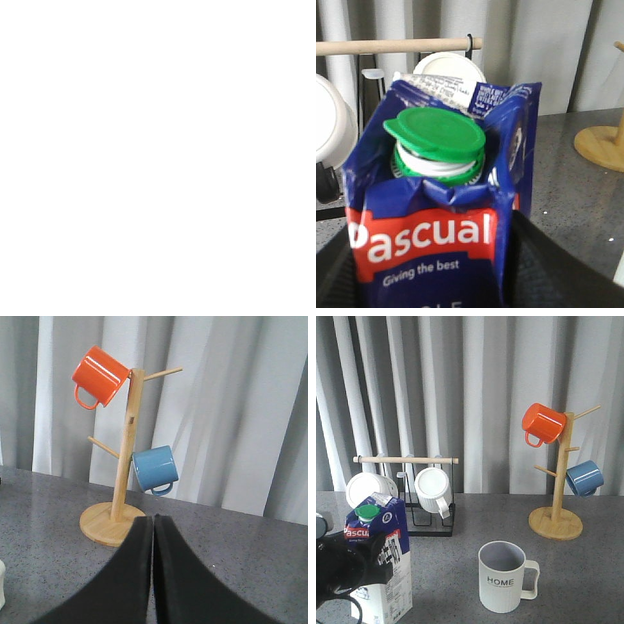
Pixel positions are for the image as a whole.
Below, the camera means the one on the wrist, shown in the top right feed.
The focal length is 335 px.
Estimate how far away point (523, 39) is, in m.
0.574
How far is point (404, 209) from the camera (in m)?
0.085
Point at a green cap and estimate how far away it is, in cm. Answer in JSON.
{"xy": [434, 131], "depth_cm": 9.6}
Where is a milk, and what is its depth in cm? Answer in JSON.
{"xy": [443, 204], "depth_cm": 8.7}
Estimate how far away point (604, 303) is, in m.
0.065
